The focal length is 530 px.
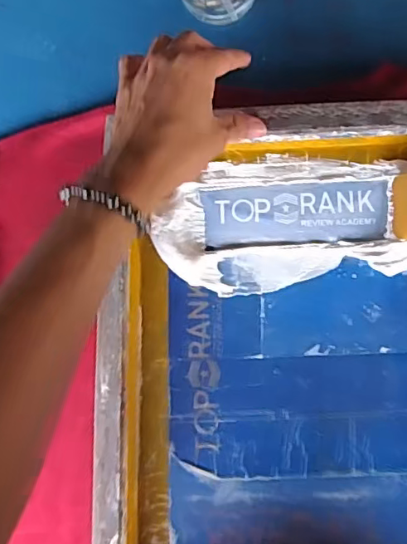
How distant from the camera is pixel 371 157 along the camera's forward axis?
424 millimetres

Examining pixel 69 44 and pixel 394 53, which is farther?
pixel 69 44

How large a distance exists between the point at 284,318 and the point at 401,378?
102 millimetres

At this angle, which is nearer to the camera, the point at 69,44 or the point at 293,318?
the point at 293,318

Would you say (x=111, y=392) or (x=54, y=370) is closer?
(x=54, y=370)

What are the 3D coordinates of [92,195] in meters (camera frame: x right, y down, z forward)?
(-0.061, -0.046, 0.316)

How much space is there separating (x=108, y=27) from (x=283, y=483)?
16.37 inches

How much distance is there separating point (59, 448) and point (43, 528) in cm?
5.8

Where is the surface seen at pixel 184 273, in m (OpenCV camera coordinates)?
(-0.011, -0.002, 0.446)

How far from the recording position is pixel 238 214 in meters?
0.443

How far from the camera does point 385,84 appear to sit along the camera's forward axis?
42.2 centimetres

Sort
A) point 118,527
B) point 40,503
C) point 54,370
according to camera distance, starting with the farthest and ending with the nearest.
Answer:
point 40,503 → point 118,527 → point 54,370

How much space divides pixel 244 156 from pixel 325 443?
238mm

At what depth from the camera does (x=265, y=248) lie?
43.7 cm

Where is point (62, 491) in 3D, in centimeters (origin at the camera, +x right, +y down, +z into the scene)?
(-10.3, 16.6, 46.1)

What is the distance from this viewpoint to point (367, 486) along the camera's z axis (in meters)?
0.415

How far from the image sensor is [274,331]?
1.423 ft

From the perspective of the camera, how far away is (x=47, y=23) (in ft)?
1.611

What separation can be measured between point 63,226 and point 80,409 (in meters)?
0.198

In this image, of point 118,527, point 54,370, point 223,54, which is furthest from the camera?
point 118,527

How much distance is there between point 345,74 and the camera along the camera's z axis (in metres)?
0.436

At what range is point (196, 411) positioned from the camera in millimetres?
443

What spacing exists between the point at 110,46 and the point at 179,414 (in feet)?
1.067
